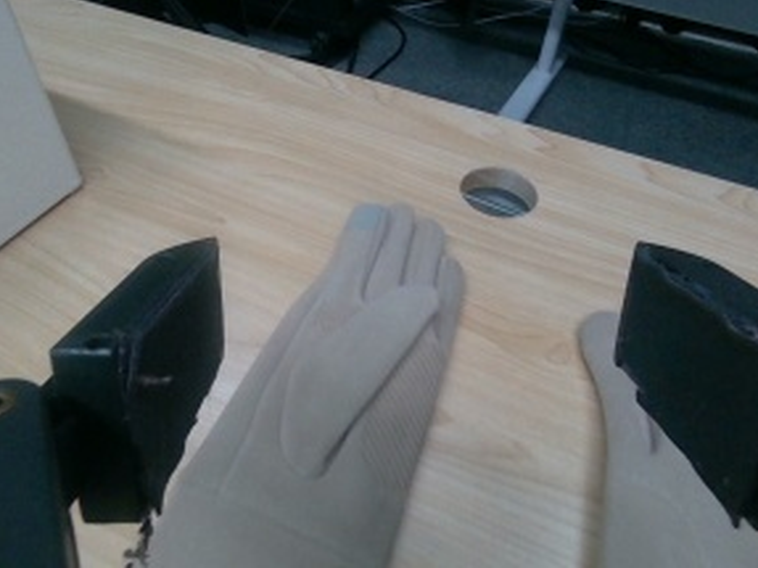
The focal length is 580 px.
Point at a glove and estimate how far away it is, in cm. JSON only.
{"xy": [289, 495], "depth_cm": 23.2}
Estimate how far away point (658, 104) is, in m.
1.59
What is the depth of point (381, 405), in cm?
25.2
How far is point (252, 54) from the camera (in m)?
0.48
